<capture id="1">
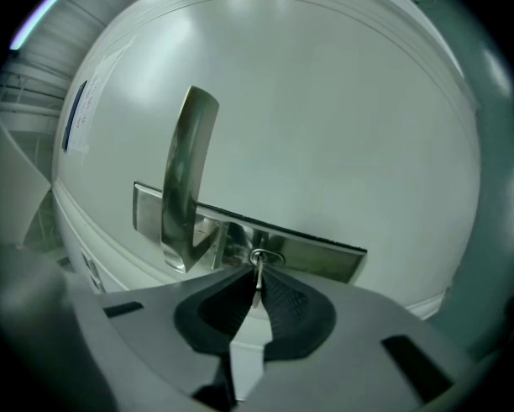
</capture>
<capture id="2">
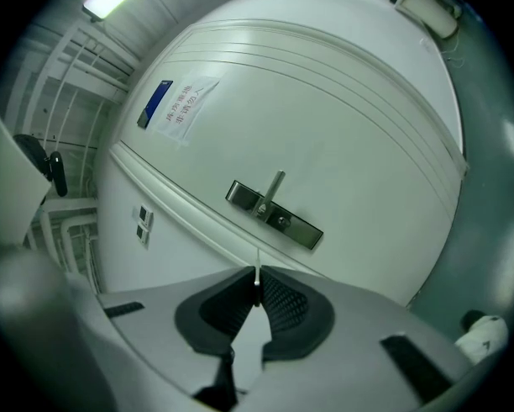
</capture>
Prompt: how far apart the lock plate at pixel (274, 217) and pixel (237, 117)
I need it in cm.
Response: Just about 36.3 centimetres.

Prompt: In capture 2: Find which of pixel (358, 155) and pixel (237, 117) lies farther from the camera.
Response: Probably pixel (237, 117).

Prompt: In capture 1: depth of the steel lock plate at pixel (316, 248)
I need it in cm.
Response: The steel lock plate at pixel (316, 248) sits about 12.6 centimetres away.

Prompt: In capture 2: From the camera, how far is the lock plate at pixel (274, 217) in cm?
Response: Its depth is about 38.5 centimetres.

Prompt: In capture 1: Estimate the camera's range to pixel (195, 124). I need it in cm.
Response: I'd estimate 6.5 centimetres.

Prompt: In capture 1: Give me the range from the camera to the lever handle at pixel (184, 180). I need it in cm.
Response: I'd say 7.4 centimetres.

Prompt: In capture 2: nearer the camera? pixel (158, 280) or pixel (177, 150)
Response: pixel (177, 150)

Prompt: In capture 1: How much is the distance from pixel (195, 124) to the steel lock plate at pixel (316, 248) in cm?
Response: Estimated: 15.2 centimetres.

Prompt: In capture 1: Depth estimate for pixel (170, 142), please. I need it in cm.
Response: Its depth is about 12.7 centimetres.

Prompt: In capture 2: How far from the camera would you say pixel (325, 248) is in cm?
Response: Estimated at 37.8 centimetres.

